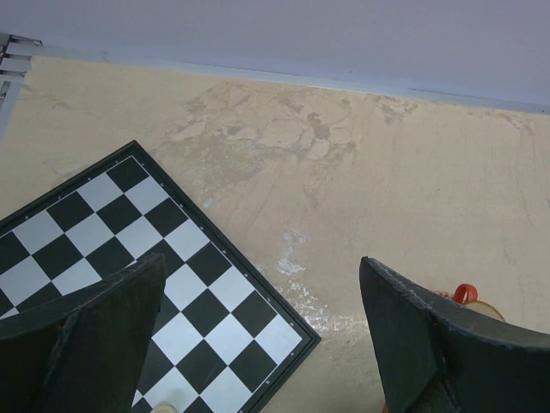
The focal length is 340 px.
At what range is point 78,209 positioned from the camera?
35.8 centimetres

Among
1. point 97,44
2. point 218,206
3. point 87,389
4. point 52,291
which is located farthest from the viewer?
point 97,44

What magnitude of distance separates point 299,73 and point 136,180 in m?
0.301

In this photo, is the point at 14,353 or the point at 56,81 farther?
the point at 56,81

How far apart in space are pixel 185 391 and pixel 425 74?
22.16 inches

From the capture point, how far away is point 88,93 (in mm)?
442

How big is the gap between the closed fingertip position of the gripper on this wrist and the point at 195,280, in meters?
0.224

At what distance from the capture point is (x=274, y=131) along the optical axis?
471 mm

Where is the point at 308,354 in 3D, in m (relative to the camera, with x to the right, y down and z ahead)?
(0.028, 0.148, 0.342)

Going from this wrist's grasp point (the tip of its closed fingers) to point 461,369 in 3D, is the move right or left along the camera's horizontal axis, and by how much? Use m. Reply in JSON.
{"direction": "right", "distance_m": 0.046}

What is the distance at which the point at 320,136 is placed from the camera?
48.2cm

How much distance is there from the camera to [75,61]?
1.505ft

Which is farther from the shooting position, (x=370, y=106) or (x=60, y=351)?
(x=370, y=106)

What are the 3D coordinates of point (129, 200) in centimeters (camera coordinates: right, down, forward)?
(-16.8, -0.9, 37.2)

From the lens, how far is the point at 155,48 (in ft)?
1.600

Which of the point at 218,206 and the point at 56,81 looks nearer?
the point at 218,206

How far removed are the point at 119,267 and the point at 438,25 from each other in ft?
1.683

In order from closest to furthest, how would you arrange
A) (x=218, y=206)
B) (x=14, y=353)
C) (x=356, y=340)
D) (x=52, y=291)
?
1. (x=14, y=353)
2. (x=52, y=291)
3. (x=356, y=340)
4. (x=218, y=206)

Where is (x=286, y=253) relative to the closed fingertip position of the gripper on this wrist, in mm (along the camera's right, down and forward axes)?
(16, 29, 255)

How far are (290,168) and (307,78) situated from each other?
0.167 metres

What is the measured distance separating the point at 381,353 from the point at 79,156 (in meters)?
0.416

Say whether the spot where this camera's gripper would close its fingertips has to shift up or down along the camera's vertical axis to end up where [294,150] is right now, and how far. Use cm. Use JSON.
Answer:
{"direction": "up", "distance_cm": 10.6}

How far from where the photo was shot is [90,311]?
87mm

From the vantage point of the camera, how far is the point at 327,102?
51.0 cm

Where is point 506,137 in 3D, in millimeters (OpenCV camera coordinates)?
(376, -119, 551)

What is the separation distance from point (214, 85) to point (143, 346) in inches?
16.95

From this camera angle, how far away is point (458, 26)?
0.465m
